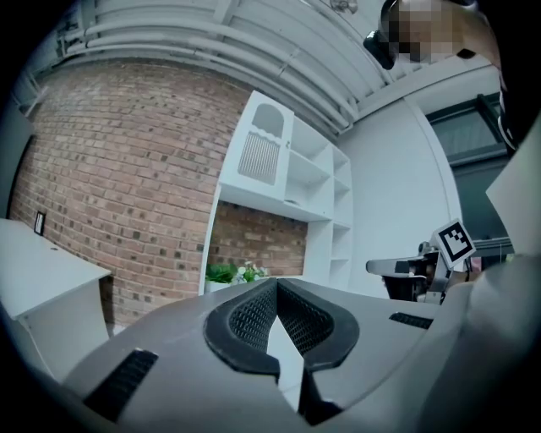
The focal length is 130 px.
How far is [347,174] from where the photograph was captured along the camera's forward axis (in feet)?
3.390

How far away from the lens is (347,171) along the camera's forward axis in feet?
3.404

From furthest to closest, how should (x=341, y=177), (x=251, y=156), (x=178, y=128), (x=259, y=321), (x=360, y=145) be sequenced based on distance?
1. (x=360, y=145)
2. (x=341, y=177)
3. (x=178, y=128)
4. (x=251, y=156)
5. (x=259, y=321)

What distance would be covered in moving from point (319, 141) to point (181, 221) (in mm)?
1131

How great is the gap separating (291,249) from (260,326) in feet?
3.064

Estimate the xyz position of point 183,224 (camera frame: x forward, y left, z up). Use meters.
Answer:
(0.635, 0.504, -0.050)

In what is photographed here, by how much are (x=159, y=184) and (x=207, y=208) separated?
319 millimetres

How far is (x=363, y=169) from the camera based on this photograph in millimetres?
1170

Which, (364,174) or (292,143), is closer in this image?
(292,143)

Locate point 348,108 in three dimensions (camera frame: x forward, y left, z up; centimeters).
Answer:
(101.0, -81.5, 114.9)

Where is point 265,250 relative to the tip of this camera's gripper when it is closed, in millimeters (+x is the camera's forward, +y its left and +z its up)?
(757, 60, -190)

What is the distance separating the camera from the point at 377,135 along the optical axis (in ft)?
3.443

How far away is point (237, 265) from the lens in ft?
2.500

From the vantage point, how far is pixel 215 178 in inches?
29.50

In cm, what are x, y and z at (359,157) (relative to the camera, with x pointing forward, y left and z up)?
(123.3, -100.2, 66.8)

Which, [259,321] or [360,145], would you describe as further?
[360,145]

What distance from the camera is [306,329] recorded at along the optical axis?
0.066m

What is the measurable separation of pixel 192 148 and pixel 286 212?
28.85 inches

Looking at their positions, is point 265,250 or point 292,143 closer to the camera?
point 265,250

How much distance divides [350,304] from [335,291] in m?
0.020

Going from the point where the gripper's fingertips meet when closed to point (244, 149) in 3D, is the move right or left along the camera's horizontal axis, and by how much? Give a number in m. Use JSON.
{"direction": "left", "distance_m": 0.132}

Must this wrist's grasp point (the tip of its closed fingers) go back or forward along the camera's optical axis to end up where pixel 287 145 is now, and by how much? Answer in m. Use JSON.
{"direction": "forward", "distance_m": 0.538}

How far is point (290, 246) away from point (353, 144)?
1475 millimetres

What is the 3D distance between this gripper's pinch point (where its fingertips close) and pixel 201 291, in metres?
0.452

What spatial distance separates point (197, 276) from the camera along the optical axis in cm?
64.1

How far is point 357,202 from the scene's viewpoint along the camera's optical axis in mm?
1187

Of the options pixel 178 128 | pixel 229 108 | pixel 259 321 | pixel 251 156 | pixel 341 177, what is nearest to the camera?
pixel 259 321
